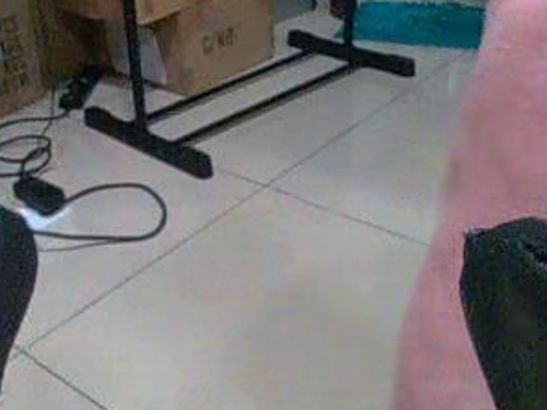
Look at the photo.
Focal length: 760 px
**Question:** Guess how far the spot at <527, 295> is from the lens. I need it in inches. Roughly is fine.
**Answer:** 3 in

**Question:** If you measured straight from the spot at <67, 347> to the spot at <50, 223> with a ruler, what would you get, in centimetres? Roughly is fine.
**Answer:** 27 cm

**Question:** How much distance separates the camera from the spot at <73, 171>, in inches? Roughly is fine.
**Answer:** 55 in

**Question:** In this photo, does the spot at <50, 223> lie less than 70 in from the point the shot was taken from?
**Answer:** yes

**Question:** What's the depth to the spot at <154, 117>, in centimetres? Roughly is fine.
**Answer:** 154 cm

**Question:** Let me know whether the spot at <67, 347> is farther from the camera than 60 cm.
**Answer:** yes

